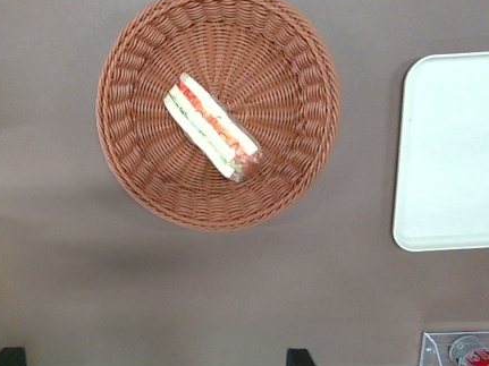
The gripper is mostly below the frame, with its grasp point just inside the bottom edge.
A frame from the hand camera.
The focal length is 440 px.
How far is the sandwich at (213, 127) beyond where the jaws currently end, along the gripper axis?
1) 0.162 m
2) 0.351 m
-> 2
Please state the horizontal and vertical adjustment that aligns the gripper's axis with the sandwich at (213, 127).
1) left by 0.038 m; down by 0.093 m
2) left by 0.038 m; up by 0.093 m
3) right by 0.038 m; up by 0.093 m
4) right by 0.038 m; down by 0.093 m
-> 3
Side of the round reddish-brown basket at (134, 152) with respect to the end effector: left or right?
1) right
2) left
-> 2
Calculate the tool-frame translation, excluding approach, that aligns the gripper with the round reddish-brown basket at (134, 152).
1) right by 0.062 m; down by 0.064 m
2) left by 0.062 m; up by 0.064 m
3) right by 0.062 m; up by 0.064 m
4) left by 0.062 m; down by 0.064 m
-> 2
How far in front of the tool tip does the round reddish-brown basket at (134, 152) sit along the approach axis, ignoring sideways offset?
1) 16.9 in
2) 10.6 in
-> 1
